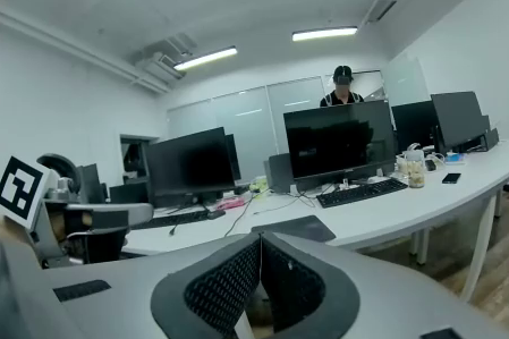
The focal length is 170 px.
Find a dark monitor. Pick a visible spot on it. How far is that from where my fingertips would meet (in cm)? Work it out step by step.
Where the fingertips would meet: at (250, 232), depth ≈ 10.7 cm
Dark monitor: at (337, 138), depth ≈ 85.0 cm
Forward = object depth - fingertip depth = 85.0 - 10.7 = 74.3 cm
Right of the fingertips ≈ 40.5 cm
Down from the fingertips ≈ -12.1 cm
Total distance = √(forward² + right² + down²) = √(74.3² + 40.5² + (-12.1)²) = 85.5 cm
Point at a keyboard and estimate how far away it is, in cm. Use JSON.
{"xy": [367, 191], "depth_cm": 71.6}
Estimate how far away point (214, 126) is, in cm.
350.6
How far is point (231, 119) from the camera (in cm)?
346.8
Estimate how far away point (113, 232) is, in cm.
14.9
